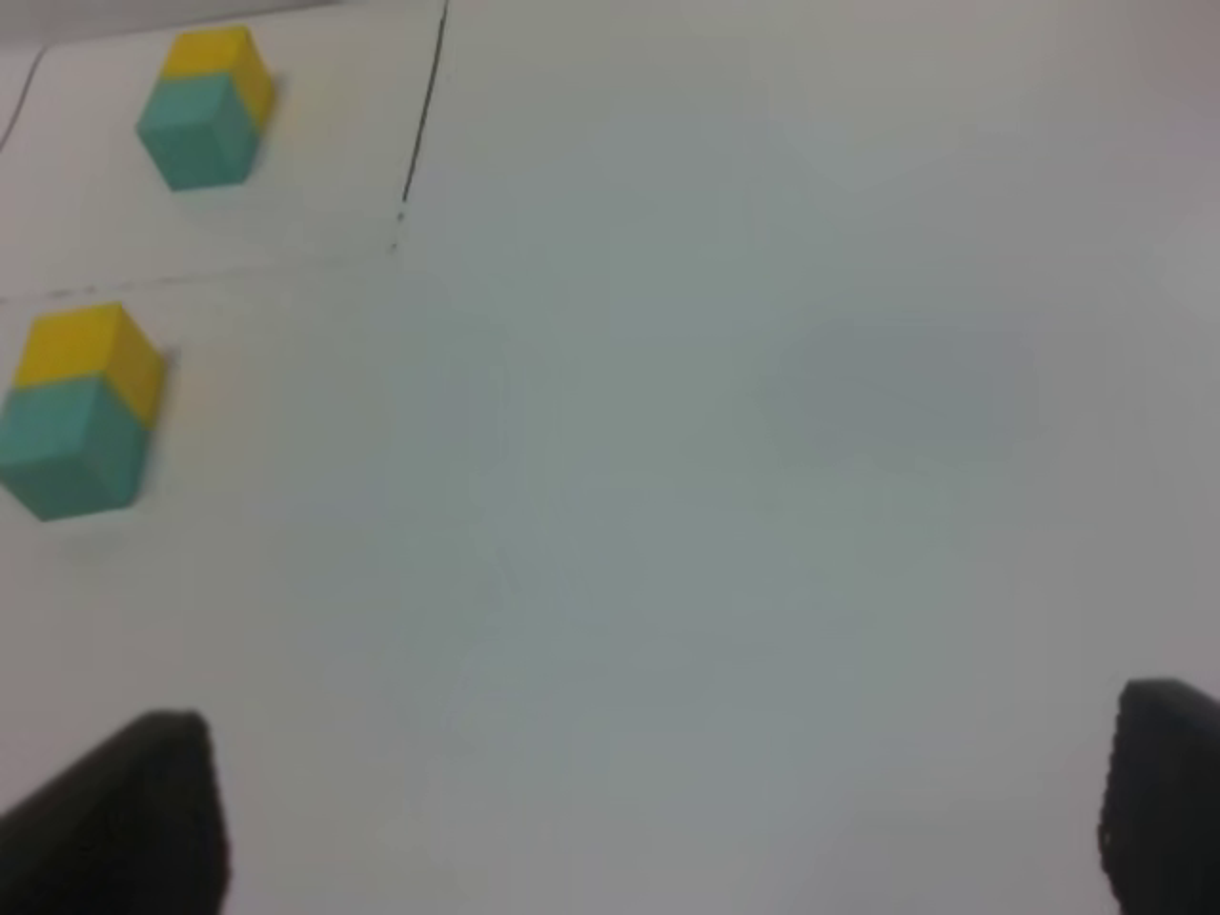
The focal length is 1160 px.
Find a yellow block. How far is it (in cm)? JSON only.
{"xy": [86, 342], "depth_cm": 48.1}
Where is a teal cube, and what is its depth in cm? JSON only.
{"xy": [73, 443], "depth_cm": 44.8}
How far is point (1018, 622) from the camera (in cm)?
37.8
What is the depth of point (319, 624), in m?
0.42
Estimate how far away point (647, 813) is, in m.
0.36
